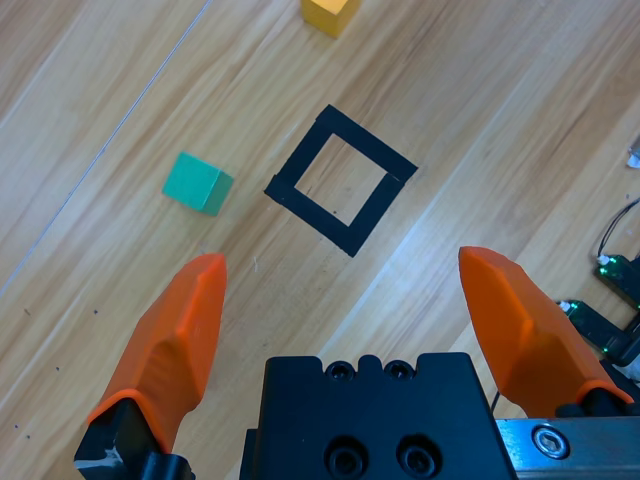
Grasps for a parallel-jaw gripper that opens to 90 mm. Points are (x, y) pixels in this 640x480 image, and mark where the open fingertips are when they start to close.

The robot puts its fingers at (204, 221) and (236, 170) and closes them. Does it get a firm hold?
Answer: Yes

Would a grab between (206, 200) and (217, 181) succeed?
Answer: No

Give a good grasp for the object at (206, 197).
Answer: [[183, 226], [222, 146]]

